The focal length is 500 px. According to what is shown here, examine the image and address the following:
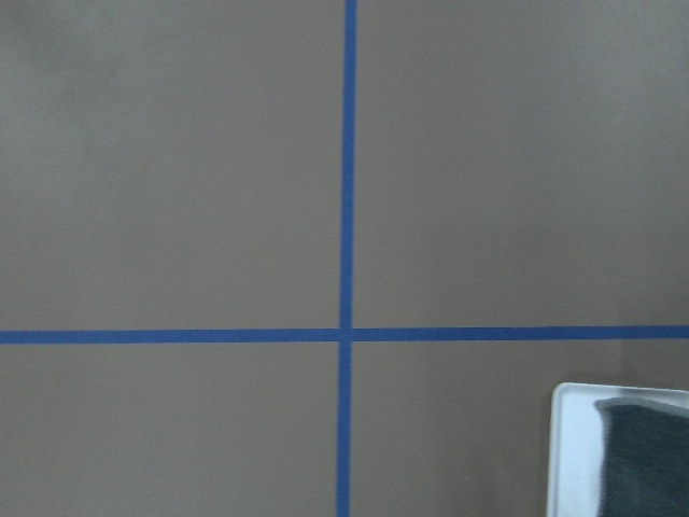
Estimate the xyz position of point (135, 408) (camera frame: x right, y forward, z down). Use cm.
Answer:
(-15.8, 37.6, 11.1)

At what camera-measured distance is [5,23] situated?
1.354ft

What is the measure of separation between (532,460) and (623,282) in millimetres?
153

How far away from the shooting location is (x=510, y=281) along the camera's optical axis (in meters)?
0.387

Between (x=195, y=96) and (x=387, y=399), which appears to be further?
(x=195, y=96)

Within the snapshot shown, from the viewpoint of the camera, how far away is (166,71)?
40.8 cm

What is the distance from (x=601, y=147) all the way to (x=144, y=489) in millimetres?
439

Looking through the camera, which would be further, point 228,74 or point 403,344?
point 228,74

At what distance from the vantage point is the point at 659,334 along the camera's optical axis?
38.2 centimetres

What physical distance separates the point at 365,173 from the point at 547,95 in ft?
0.529

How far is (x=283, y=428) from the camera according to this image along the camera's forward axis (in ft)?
1.227

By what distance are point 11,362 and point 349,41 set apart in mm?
365

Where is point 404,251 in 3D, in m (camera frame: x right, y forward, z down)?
(0.046, 0.390, -0.008)

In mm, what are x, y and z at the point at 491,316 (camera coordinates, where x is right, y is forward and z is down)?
(112, 384, 42)

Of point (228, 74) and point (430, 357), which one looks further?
point (228, 74)

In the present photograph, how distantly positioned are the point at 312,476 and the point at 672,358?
28.6cm

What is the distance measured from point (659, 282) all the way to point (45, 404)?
478mm

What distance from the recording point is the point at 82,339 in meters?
0.382

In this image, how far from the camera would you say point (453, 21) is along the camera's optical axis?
412 mm

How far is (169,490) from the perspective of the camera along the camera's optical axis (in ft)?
1.210

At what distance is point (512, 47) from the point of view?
1.344 feet
